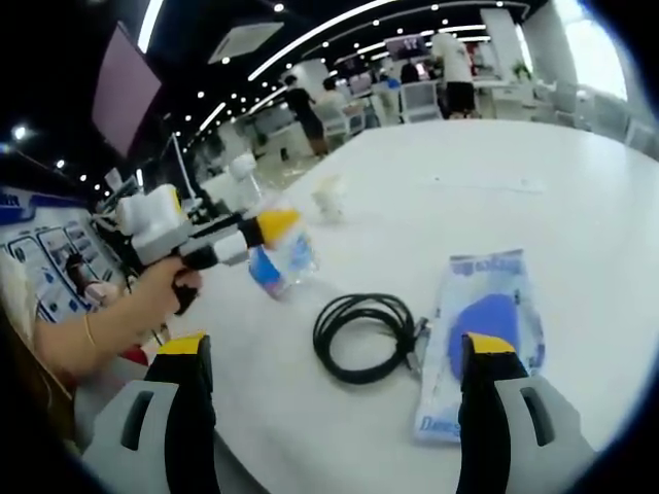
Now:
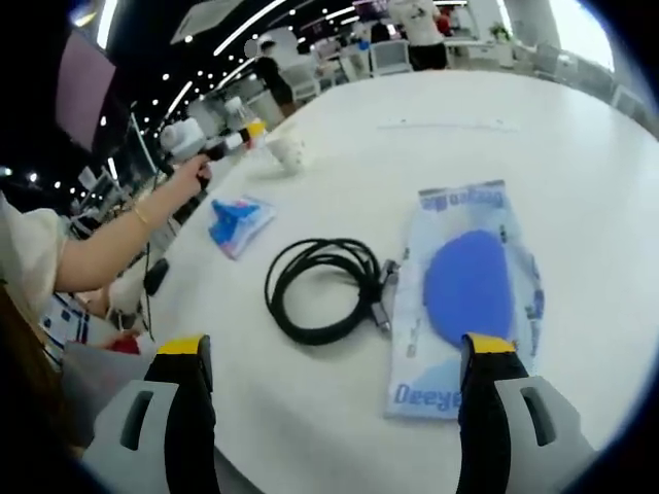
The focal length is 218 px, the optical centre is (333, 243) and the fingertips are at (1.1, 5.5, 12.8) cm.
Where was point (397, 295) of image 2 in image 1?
[428, 347]
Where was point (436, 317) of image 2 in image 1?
[457, 365]
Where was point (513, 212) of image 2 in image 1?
[529, 279]
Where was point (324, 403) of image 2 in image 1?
[360, 431]
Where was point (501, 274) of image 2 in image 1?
[512, 331]
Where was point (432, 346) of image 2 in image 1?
[453, 388]
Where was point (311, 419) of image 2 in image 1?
[346, 443]
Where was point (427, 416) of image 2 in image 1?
[446, 440]
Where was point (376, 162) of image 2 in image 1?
[412, 222]
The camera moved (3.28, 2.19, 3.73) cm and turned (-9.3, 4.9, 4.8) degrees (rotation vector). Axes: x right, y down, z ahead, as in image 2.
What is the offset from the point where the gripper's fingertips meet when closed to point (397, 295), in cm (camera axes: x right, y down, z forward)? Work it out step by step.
Match in image 1: (428, 347)
Lens distortion: too large to triangulate
Depth ≈ 16.3 cm
Right of the camera ≈ 5.1 cm
Down from the camera ≈ 4.2 cm
From the fingertips = (right, down, depth) - fingertips = (5.1, 4.2, 16.3) - (1.1, 5.5, 12.8) = (4.0, -1.3, 3.5) cm
Would the fingertips close on that exact spot? no
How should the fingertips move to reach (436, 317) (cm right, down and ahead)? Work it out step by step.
Match in image 1: (457, 365)
Lens distortion: too large to triangulate
Depth ≈ 14.3 cm
Right of the camera ≈ 7.6 cm
Down from the camera ≈ 5.5 cm
From the fingertips = (right, down, depth) - fingertips = (7.6, 5.5, 14.3) - (1.1, 5.5, 12.8) = (6.5, 0.0, 1.5) cm
Would the fingertips close on that exact spot? no
